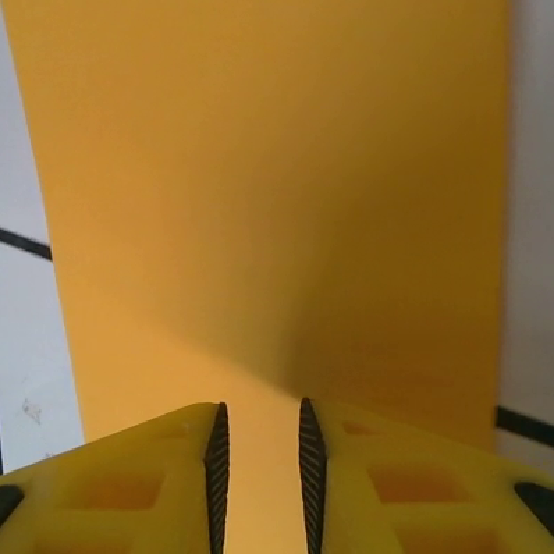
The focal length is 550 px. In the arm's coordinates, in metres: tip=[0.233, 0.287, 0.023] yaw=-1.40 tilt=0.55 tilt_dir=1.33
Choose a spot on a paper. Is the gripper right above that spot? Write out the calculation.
Paper: at (269, 137)
Spot straight below the gripper: (297, 393)
Offset right in the image ≈ -0.004 m
Offset up in the image ≈ 0.048 m
Image right, in the arm's axes = (cos(yaw), sin(yaw)) = (cos(-1.40), sin(-1.40)) = (0.170, -0.985)
Image up, in the arm's axes = (-sin(yaw), cos(yaw)) = (0.985, 0.170)
Move = offset right × image right + offset up × image up = -0.004 × (0.170, -0.985) + 0.048 × (0.985, 0.170) = (0.047, 0.012) m
Target = tip + move = (0.233, 0.287) + (0.047, 0.012) = (0.280, 0.299) m
Distance to move = √(0.047² + 0.012²) = 0.049 m
Lined up (within 0.02 m)? 0.049 ≥ 0.02, so no
